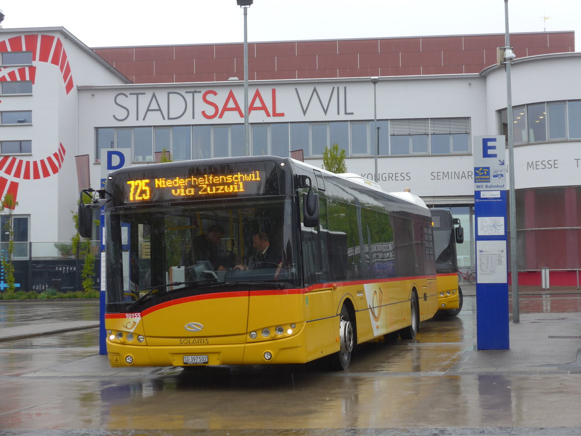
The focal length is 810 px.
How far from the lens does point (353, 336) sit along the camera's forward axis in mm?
11945

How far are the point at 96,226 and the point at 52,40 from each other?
31.9 feet

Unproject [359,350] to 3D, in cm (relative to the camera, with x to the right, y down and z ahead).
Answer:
(124, 238, 1455)

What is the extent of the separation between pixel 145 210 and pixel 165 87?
33.0 m

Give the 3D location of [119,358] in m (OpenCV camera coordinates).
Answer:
(-2.15, 1.77, 10.16)

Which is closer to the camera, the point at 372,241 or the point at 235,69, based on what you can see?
the point at 372,241

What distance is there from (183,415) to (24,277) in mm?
32695

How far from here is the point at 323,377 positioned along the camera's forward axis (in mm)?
10875

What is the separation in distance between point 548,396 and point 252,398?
330 centimetres

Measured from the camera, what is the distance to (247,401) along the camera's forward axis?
915cm

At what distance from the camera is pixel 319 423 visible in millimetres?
7645

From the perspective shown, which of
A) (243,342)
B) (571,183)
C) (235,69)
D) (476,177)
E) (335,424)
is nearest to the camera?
(335,424)

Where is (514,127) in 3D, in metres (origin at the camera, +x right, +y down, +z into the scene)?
(10.69, -4.30, 38.38)

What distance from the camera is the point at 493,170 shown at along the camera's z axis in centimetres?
1302

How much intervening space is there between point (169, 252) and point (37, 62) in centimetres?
3412

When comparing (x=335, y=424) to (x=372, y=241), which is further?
(x=372, y=241)

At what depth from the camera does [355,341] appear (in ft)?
39.3

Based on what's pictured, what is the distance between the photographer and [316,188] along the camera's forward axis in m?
10.7

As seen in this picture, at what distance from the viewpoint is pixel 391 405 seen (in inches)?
334

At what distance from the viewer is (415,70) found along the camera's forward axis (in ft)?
181

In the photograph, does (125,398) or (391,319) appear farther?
(391,319)

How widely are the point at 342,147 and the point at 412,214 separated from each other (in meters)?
24.5

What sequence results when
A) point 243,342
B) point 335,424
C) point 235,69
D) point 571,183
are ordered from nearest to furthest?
point 335,424, point 243,342, point 571,183, point 235,69
